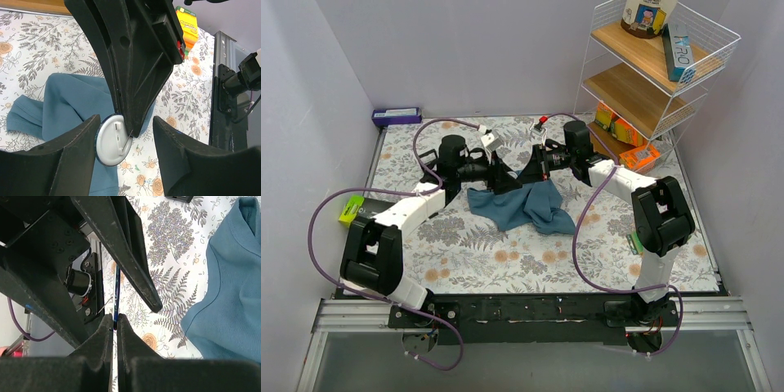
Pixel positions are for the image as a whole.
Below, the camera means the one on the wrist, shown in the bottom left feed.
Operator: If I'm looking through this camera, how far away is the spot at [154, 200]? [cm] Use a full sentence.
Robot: From where the picture was taken, the spot at [154, 200] is about 46.7 cm away.
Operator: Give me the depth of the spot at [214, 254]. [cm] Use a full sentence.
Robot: The depth of the spot at [214, 254] is 30.9 cm.
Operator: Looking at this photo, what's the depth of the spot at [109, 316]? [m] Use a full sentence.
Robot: The distance from the camera to the spot at [109, 316] is 0.137 m.
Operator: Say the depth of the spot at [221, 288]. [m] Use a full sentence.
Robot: The camera is separated from the spot at [221, 288] by 0.296 m.
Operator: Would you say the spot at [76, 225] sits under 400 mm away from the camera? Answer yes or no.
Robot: Yes.
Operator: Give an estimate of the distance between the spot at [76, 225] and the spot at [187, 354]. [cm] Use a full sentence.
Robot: A string stretched from the spot at [76, 225] to the spot at [187, 354] would measure 24.0 cm.
